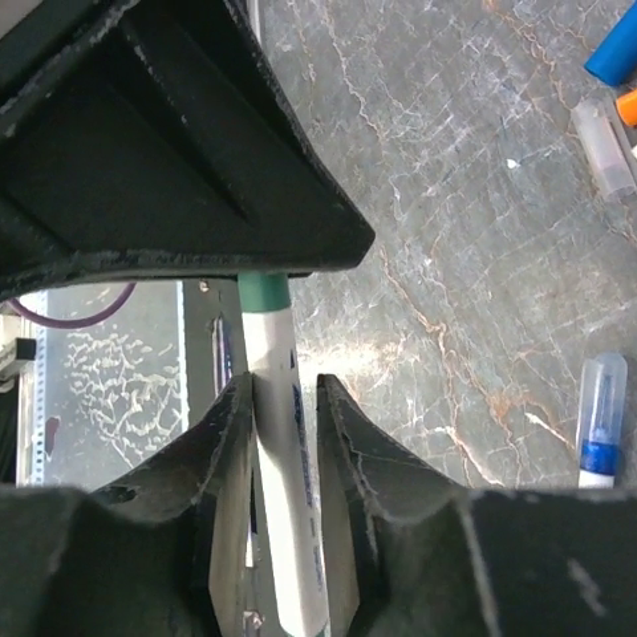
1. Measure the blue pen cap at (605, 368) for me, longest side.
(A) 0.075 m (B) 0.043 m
(B)
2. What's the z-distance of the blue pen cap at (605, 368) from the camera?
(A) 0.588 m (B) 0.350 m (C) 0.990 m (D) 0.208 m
(D)
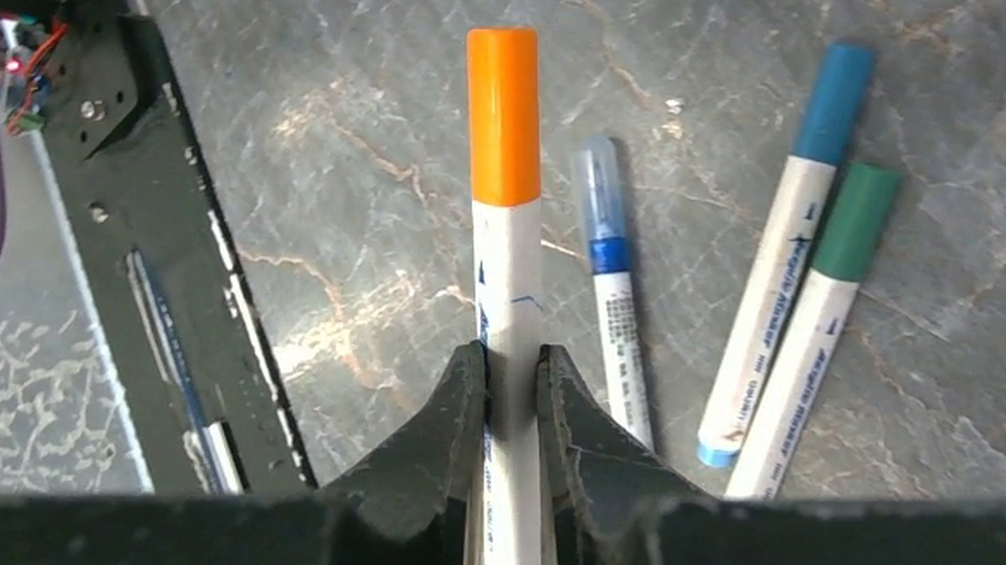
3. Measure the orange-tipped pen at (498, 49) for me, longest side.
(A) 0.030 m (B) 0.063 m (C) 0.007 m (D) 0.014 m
(A)
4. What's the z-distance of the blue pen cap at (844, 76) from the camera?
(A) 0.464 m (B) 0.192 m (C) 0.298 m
(B)
